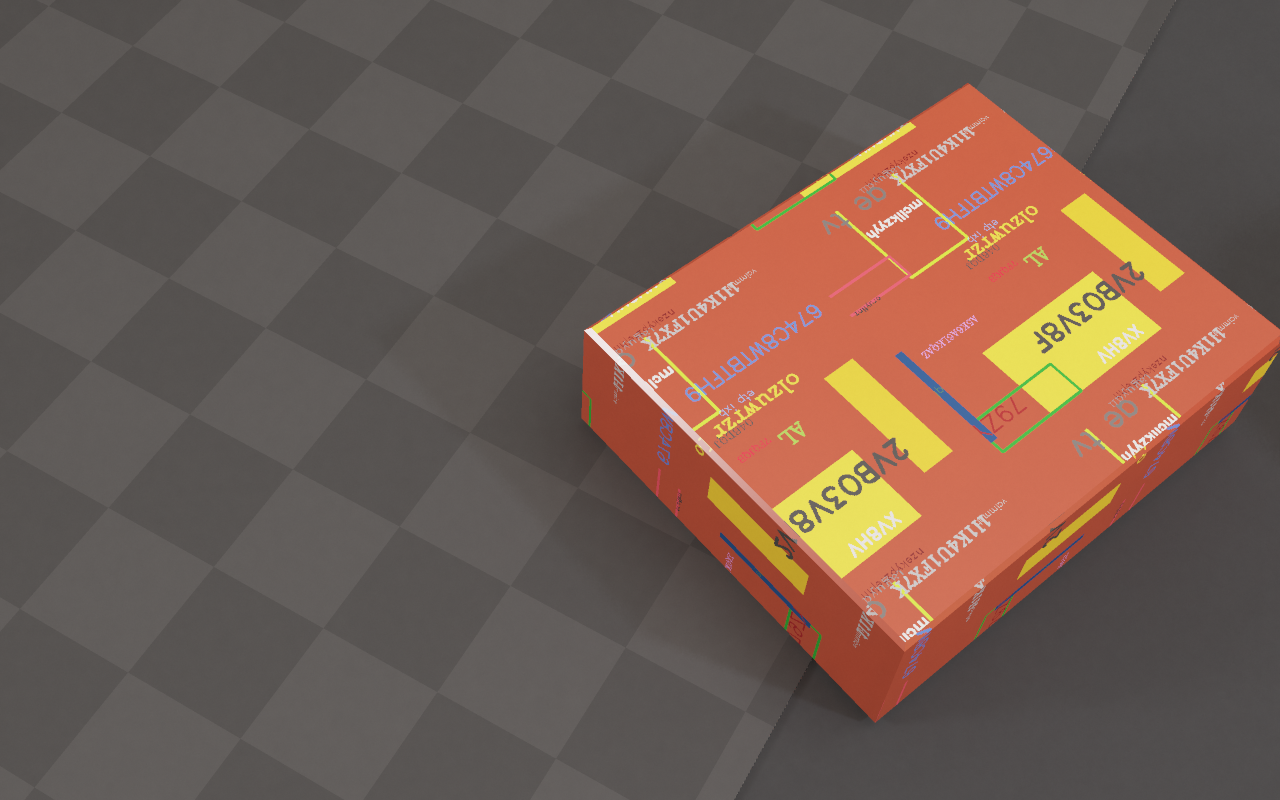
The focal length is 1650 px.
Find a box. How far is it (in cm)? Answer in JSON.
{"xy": [920, 388], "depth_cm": 25.8}
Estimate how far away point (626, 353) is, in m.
0.259
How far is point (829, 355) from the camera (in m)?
0.261
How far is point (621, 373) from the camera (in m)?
0.260
